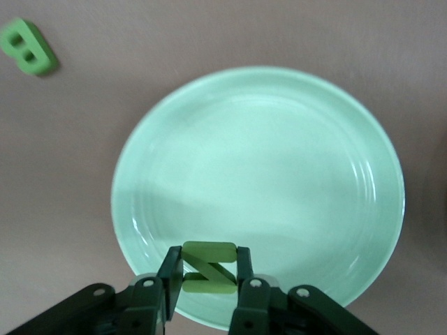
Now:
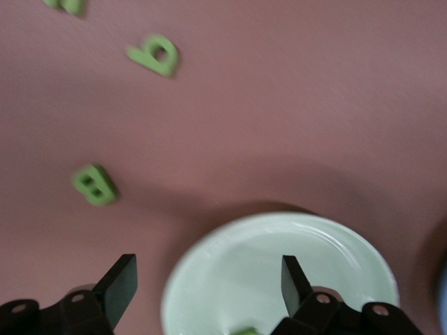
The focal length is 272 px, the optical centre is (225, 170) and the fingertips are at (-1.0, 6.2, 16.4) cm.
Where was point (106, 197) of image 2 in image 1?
[42, 64]
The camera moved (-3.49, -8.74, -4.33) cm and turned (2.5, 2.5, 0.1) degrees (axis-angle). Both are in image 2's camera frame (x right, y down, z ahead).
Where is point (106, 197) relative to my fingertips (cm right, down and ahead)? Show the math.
Same point in image 1: (42, 64)
Lens distortion: small
Corrected for the turn = (42, 64) rotated by (-2.5, -2.5, -0.1) degrees = (27, 75)
Disparity in y = 75 - 197 = -122 px
Pixels from centre = 75 - 170 = -95 px
Depth = (focal length * move down - pixels from centre * move ahead) / disparity = (272 * (-8.74) - (-95) * (-4.33)) / (-122) = (-2377.28 - 411.35) / (-122) = -2788.63 / (-122) = 22.9 cm
Right of the camera = (x - centre x) * depth / focal length = (106 - 225) * 22.9 / 272 = -10.0 cm
Down from the camera = (y - centre y) * depth / focal length = (197 - 170) * 22.9 / 272 = 2.3 cm
From the fingertips = (right, down, depth) - fingertips = (-10.0, 2.3, 22.9) - (-1.0, 6.2, 16.4) = (-9.0, -3.9, 6.5) cm
Would the fingertips close on that exact spot? no
